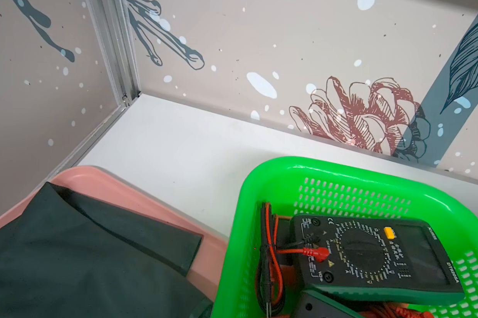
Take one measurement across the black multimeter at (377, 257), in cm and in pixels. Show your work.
Physical size ≈ 8.3 cm
Edges: (375, 301), (379, 219)
Size in pixels = √((379 - 375)² + (301 - 219)²) = 82 px
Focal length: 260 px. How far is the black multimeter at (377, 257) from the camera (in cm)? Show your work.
Depth = focal length × physical size / size in pixels = 260 × 8.3 / 82 = 26.3 cm
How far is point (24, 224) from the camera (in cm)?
28.4
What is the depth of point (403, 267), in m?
0.253
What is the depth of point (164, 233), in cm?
31.8
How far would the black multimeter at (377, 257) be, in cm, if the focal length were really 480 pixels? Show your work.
Depth = focal length × physical size / size in pixels = 480 × 8.3 / 82 = 48.6 cm
